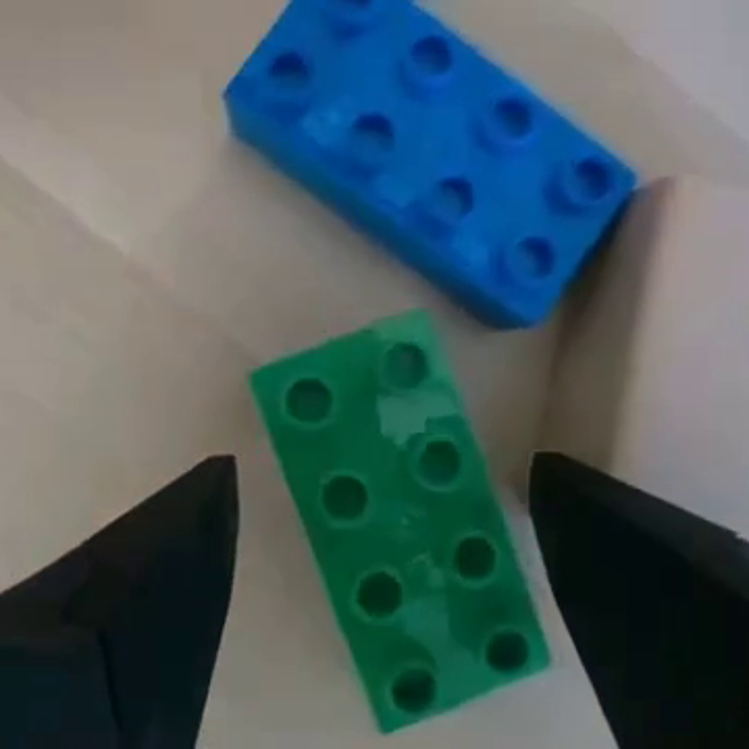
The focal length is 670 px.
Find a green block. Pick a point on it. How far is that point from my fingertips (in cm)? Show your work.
Where the fingertips would meet: pixel (391, 484), depth ≈ 10.9 cm
Green block: pixel (402, 546), depth ≈ 9.9 cm
Ahead = object depth - fingertip depth = 9.9 - 10.9 = -1.0 cm
Right of the fingertips ≈ 0.1 cm
Down from the fingertips ≈ 0.8 cm
Straight-line distance = sqrt(ahead^2 + right^2 + down^2) = sqrt((-1.0)^2 + 0.1^2 + 0.8^2) = 1.3 cm
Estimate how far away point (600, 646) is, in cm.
8.3
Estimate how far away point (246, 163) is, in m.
0.126
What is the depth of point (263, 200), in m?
0.127
